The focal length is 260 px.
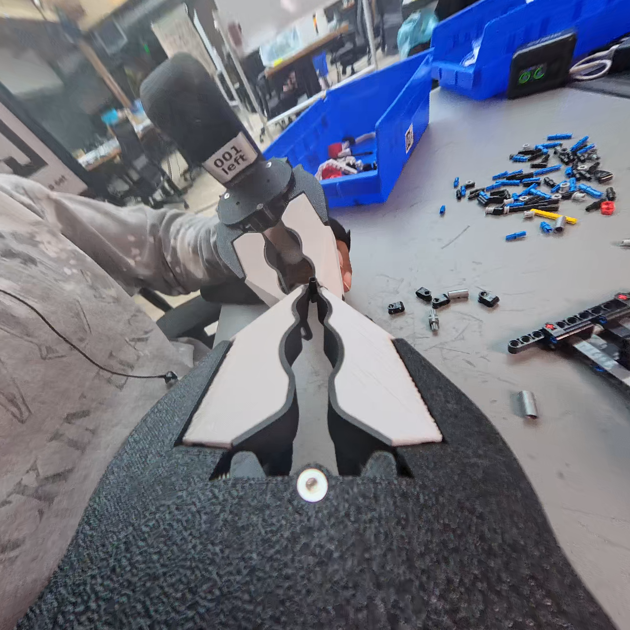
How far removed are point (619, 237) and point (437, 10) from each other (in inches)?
118.97

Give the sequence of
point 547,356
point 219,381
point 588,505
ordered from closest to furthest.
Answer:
point 219,381, point 588,505, point 547,356

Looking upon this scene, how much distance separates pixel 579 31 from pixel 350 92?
0.365 m

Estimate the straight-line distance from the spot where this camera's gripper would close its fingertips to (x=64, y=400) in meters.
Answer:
0.229

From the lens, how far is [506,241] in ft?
0.862

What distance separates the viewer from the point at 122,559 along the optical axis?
4.2 cm

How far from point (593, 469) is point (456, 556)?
0.552 ft

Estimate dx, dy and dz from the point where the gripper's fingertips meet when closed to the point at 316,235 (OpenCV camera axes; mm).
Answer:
(1, -39, 27)

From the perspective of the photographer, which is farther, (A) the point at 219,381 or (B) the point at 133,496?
(A) the point at 219,381

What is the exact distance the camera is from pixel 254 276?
0.187m

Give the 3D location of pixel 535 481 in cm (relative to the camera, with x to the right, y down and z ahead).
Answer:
(12.4, 9.4, 14.9)

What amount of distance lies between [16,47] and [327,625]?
23.517 feet

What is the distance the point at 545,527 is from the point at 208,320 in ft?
1.639

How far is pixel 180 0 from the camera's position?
173.22 inches

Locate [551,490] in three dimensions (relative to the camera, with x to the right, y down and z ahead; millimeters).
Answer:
(129, 96, 144)

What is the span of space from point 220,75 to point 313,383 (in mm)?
3892

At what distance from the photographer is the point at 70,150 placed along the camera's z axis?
152.14 inches

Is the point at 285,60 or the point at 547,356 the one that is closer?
the point at 547,356

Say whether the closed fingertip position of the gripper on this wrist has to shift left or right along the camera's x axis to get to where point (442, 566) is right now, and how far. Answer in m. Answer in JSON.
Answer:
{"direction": "right", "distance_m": 0.020}

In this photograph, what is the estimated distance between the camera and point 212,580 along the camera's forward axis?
0.133ft

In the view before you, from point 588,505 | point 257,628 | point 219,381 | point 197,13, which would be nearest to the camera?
point 257,628

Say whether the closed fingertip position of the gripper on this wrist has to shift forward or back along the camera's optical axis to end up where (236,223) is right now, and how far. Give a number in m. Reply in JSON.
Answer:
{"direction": "forward", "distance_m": 0.057}

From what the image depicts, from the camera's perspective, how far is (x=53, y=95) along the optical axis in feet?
13.691

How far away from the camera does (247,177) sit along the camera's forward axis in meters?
0.226

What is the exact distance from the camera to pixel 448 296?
242 mm

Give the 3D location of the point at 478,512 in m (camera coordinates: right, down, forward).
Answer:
(0.032, 0.038, 0.051)

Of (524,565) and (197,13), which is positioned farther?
(197,13)
